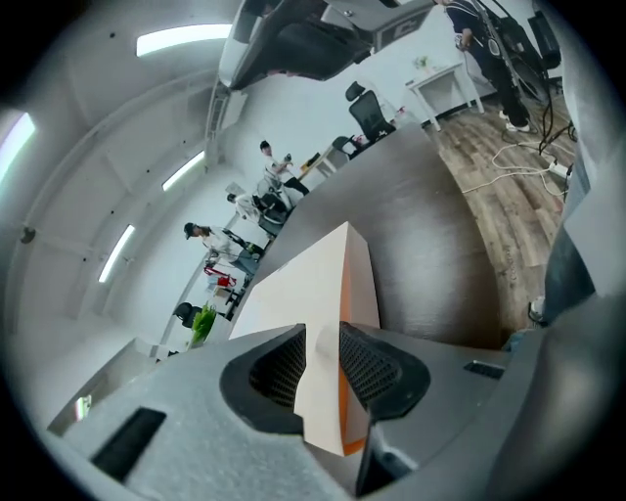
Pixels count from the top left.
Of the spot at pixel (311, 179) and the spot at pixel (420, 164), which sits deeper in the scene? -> spot at pixel (311, 179)
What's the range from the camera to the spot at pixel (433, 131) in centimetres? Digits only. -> 177
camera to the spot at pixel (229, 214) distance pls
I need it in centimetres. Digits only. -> 401
